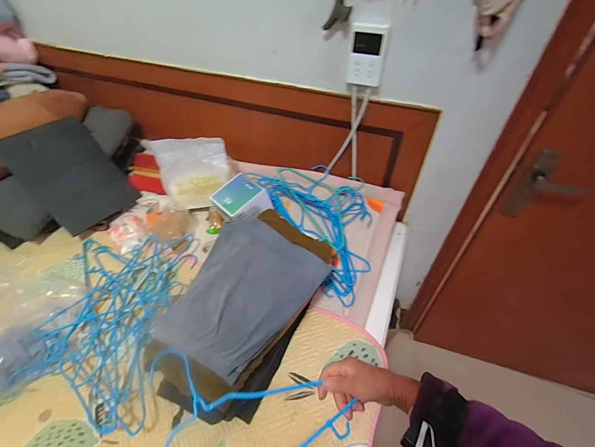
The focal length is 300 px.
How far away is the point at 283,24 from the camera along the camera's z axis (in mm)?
773

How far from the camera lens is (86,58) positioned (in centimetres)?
114.6

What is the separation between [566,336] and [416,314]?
1.715ft

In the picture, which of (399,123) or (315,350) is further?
(399,123)

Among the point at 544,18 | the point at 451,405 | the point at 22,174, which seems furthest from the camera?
the point at 22,174

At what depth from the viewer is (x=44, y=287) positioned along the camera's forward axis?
0.769 m

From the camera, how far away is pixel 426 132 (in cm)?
80.3

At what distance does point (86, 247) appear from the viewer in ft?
3.132

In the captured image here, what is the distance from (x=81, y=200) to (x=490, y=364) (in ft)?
5.525

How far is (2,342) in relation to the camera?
669mm

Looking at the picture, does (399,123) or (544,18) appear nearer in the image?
(544,18)

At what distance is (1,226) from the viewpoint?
0.898 m

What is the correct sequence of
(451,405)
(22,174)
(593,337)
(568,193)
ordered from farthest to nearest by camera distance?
(593,337), (22,174), (568,193), (451,405)

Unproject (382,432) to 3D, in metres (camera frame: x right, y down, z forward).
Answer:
(0.303, 0.742, 1.078)

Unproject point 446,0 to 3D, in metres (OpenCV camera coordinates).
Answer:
(0.308, -0.460, 0.627)

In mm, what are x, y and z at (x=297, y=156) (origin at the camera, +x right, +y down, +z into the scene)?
(1, -227, 1024)

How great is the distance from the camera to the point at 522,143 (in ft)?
2.395

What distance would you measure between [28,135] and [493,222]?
1421 millimetres

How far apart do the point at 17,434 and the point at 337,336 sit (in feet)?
2.261

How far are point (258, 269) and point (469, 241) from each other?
736 mm

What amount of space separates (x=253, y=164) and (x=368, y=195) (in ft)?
1.412

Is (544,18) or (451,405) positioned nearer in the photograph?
(451,405)

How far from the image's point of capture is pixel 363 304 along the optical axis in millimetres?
802
